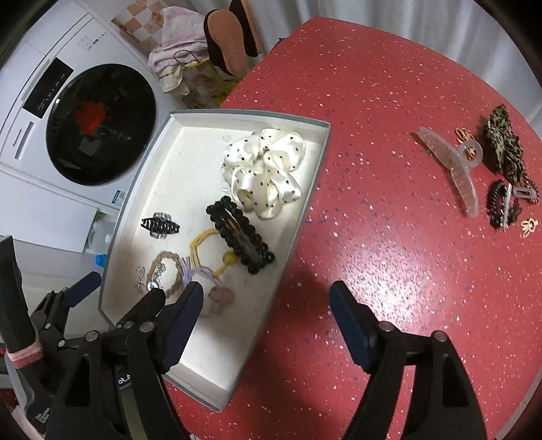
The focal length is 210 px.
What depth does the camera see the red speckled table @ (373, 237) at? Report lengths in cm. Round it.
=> Around 17 cm.
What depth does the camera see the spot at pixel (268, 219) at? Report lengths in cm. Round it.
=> Around 19 cm.
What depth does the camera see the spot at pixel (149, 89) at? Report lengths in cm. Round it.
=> Around 60 cm.
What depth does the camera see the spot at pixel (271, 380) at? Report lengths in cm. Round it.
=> Around 17 cm.
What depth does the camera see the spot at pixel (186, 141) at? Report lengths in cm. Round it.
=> Around 24 cm.
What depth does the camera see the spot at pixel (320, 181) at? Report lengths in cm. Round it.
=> Around 19 cm.
